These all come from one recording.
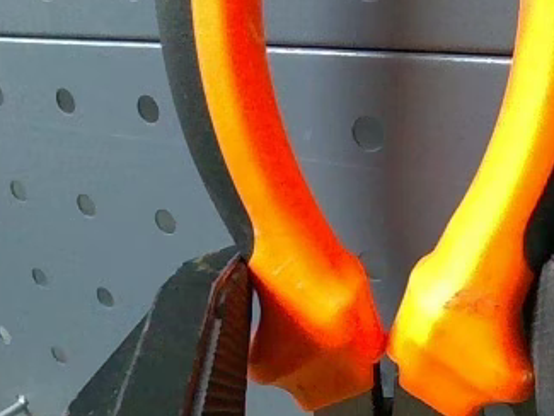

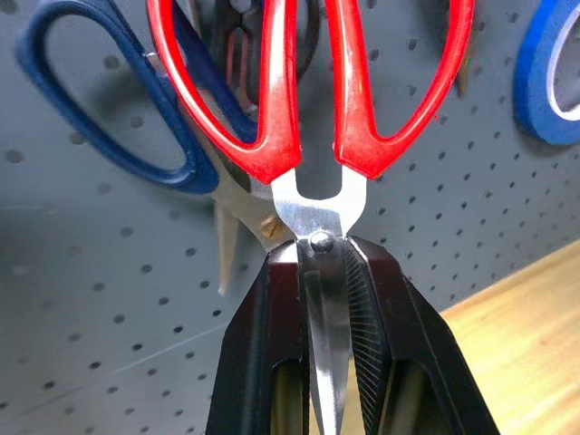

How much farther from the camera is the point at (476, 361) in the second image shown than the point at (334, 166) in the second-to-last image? 16.1 centimetres
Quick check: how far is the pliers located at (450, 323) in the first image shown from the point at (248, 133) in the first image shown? around 3.4 centimetres
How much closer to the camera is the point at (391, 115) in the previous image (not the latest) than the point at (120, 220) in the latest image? 6.4 centimetres
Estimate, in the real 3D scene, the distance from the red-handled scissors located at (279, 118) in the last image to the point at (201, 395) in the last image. around 23.0 centimetres
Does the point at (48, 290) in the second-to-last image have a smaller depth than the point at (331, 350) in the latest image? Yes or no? no
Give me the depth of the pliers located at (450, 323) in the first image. around 8.3 centimetres
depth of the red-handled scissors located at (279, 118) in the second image around 9.1 centimetres
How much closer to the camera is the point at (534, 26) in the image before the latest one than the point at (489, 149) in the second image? 16.8 centimetres
